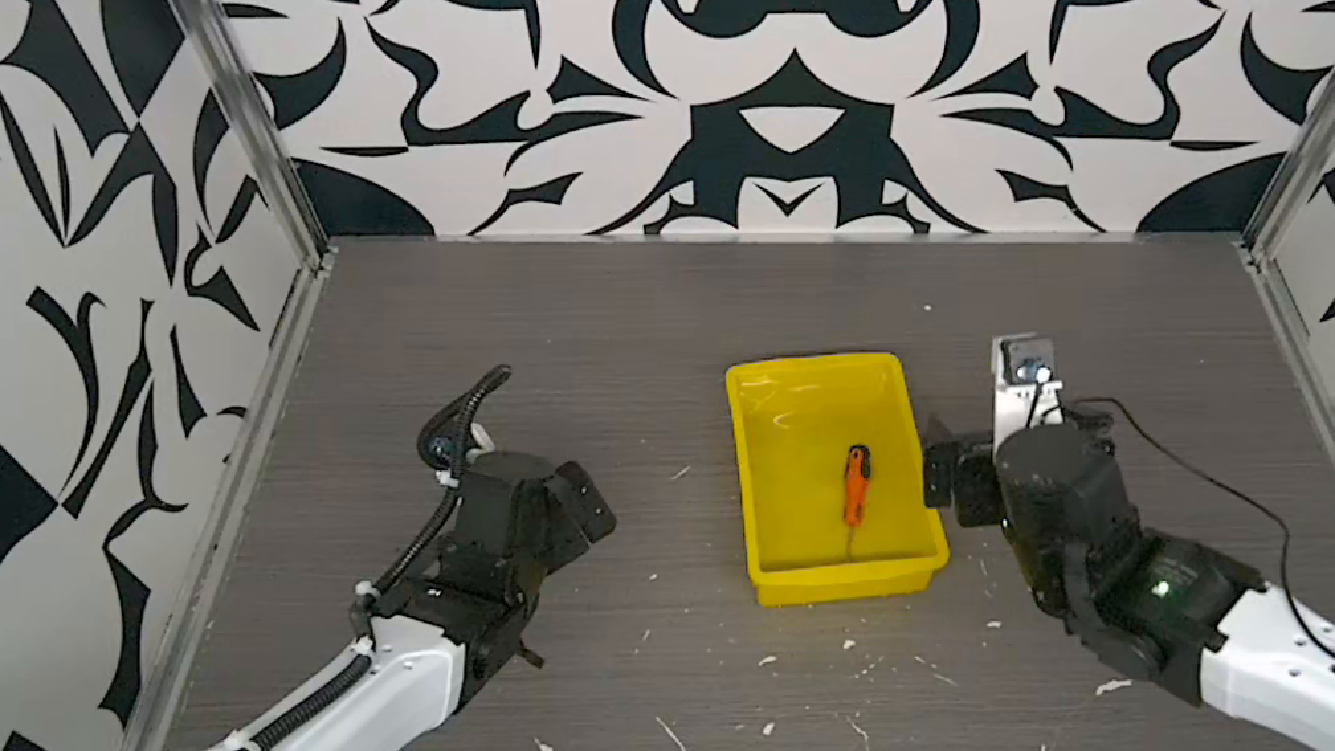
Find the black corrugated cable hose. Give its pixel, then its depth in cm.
(356, 647), 57.9 cm
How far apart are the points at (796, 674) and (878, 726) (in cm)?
8.3
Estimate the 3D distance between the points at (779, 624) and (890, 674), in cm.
10.9
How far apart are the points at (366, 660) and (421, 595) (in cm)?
9.2
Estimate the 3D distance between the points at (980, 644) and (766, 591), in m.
0.200
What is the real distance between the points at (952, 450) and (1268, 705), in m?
0.259
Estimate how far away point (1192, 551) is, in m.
0.589
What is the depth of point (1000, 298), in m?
1.211
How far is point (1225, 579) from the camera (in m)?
0.571
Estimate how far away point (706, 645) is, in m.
0.911
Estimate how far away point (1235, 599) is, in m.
0.556
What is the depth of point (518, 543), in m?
0.696
